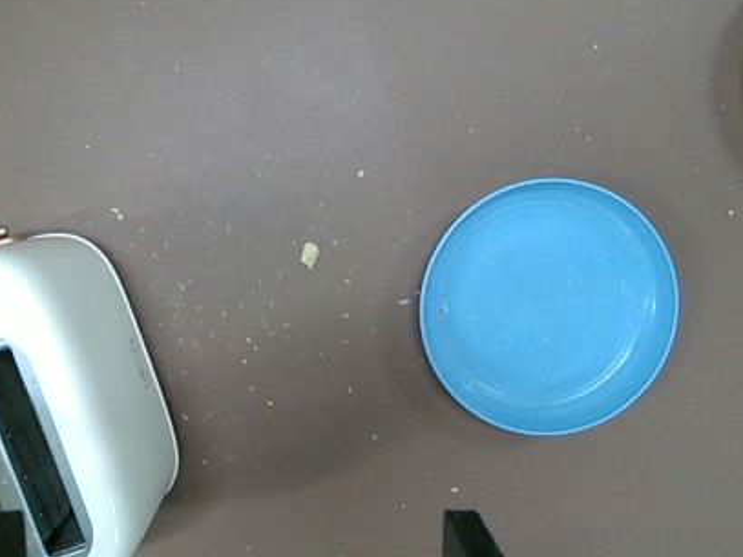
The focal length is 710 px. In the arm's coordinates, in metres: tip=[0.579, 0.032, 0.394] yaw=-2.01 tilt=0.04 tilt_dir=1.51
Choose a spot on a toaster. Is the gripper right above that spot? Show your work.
Toaster: at (22, 322)
Where the gripper would land: (289, 283)
Error right in the image ≈ -0.149 m
Error up in the image ≈ 0.003 m
Image right, in the arm's axes = (cos(yaw), sin(yaw)) = (cos(-2.01), sin(-2.01)) = (-0.425, -0.905)
Image up, in the arm's axes = (-sin(yaw), cos(yaw)) = (0.905, -0.425)
Move = error right × image right + error up × image up = -0.149 × (-0.425, -0.905) + 0.003 × (0.905, -0.425) = (0.066, 0.134) m
Target = tip + move = (0.579, 0.032) + (0.066, 0.134) = (0.645, 0.166) m
Distance to move = √(0.066² + 0.134²) = 0.149 m
Lined up (within 0.02 m)? 0.149 ≥ 0.02, so no
